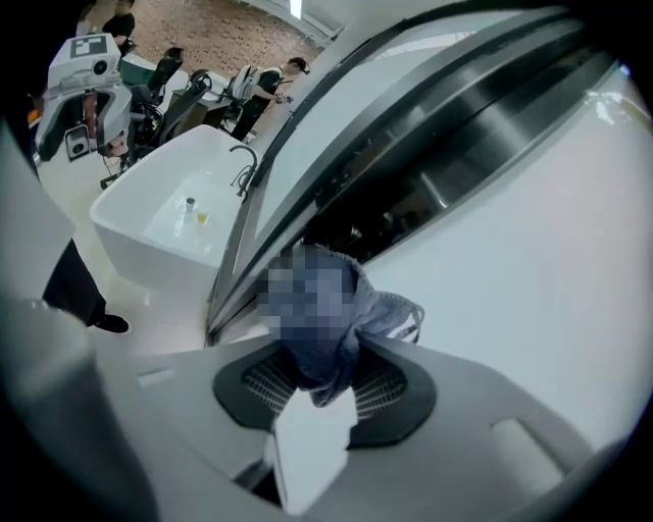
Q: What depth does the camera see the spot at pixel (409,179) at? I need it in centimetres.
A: 14.4cm.
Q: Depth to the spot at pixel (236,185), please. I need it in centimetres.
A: 128.5cm.
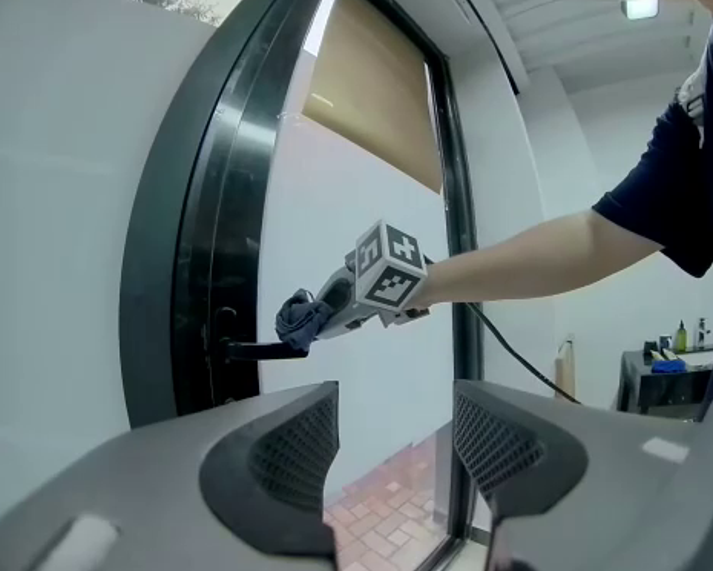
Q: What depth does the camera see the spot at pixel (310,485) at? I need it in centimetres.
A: 7.3cm.
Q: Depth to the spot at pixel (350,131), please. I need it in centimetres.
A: 52.2cm.
